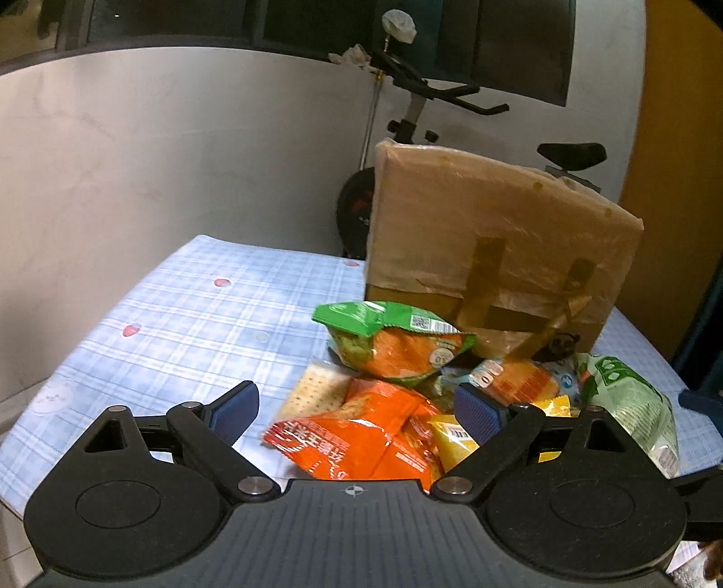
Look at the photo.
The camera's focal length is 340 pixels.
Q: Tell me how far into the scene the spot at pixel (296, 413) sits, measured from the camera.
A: Its depth is about 277 millimetres.
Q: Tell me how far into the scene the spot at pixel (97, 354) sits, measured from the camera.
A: Its depth is about 313 millimetres.
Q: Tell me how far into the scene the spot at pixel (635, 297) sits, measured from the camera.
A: Its depth is about 600 millimetres.
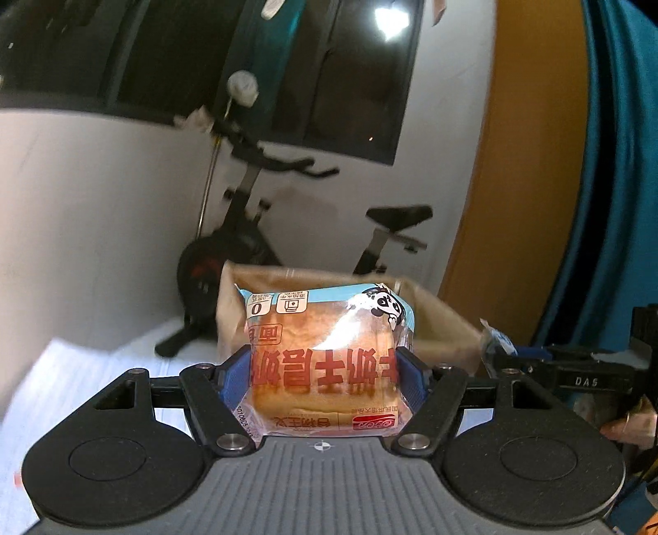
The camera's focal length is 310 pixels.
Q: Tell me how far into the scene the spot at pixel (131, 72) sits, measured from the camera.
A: Its depth is about 843 millimetres.
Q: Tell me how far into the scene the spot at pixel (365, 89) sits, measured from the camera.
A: Its depth is about 1349 millimetres.
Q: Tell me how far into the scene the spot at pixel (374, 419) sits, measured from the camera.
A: Its depth is about 116 millimetres.
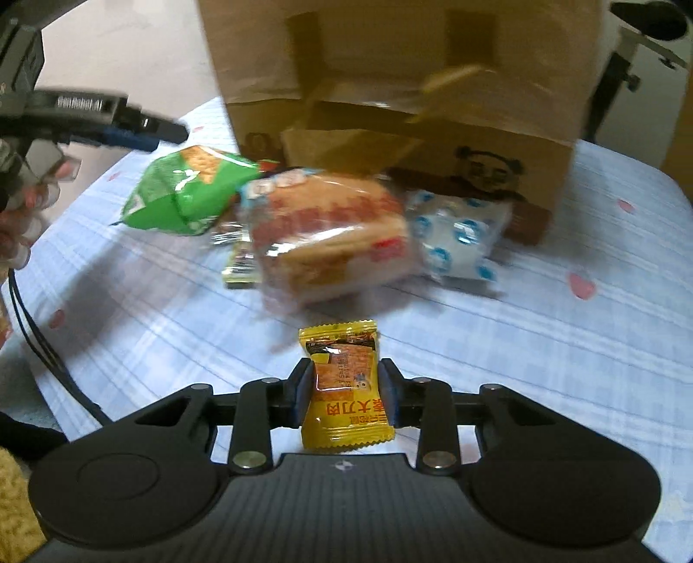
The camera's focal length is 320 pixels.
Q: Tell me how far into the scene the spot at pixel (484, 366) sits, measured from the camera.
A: Its depth is about 167 millimetres.
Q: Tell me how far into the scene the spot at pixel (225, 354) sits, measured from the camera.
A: Its depth is about 191 millimetres.
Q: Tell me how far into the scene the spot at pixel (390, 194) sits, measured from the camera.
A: Its depth is about 183 millimetres.
